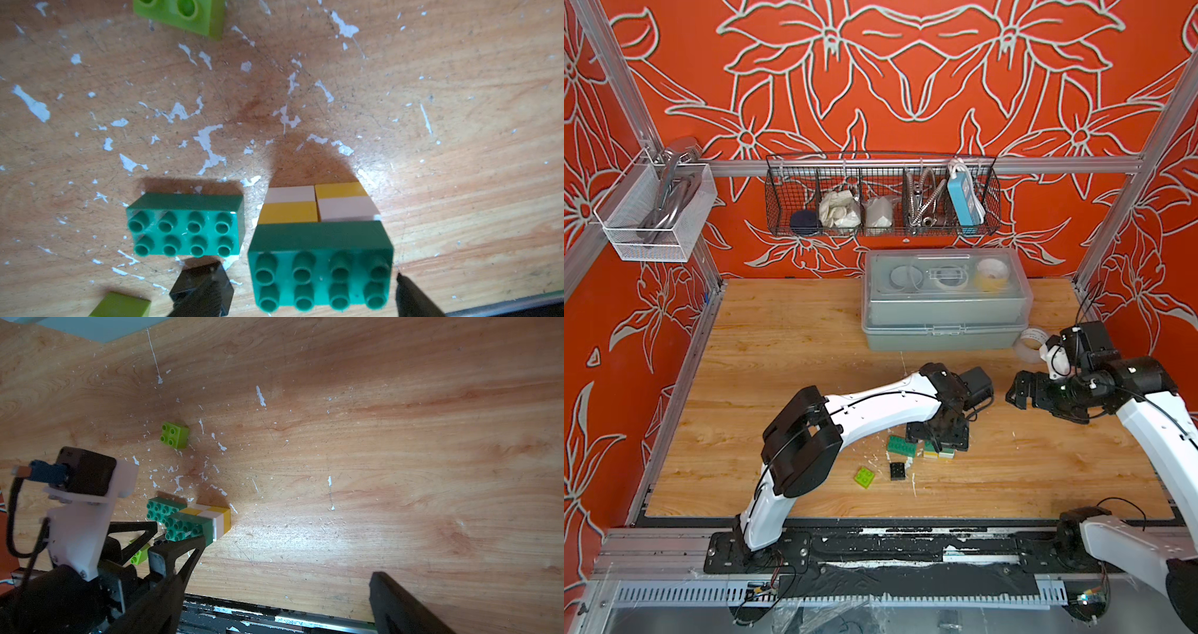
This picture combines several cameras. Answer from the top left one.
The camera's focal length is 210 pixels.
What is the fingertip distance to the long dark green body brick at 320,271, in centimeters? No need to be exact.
approx. 1 cm
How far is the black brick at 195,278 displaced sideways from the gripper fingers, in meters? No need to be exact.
left 0.08 m
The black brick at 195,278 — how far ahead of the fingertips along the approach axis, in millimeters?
approx. 41 mm
